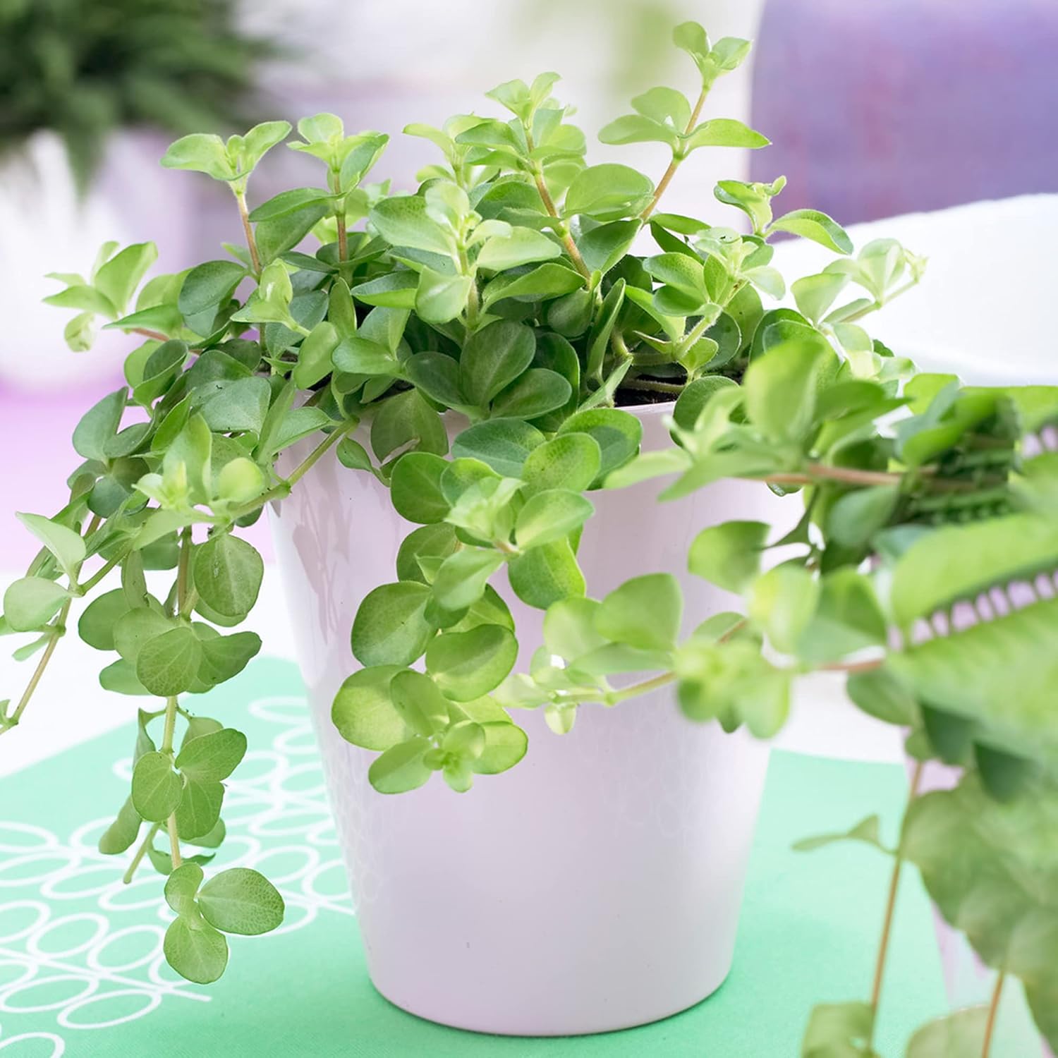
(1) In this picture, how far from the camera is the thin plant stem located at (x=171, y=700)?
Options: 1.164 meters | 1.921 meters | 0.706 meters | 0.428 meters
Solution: 0.428 meters
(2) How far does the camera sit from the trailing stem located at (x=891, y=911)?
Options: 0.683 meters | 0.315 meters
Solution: 0.315 meters
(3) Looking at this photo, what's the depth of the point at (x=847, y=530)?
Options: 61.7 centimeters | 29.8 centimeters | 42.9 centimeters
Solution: 29.8 centimeters
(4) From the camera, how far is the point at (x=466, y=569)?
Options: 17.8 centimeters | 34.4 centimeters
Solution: 34.4 centimeters
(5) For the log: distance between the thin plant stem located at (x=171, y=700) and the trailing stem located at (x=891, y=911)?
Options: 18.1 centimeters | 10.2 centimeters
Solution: 18.1 centimeters
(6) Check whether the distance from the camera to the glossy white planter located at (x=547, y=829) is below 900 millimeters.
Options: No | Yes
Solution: Yes
